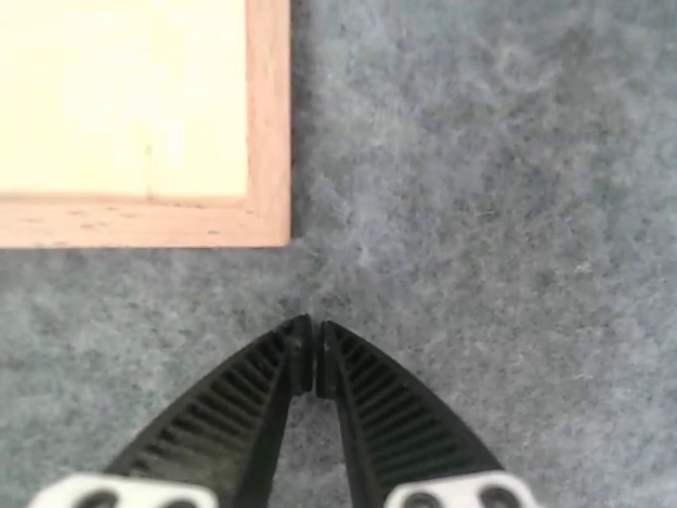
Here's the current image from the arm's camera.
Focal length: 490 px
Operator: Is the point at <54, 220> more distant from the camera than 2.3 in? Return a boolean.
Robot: true
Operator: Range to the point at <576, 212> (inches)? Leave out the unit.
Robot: 5.0
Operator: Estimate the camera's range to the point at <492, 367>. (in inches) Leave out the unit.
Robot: 5.1
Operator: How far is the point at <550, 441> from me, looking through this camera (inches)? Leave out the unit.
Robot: 5.4
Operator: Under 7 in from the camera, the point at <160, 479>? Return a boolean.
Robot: true
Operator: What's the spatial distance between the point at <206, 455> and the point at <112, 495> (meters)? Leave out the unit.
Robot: 0.015
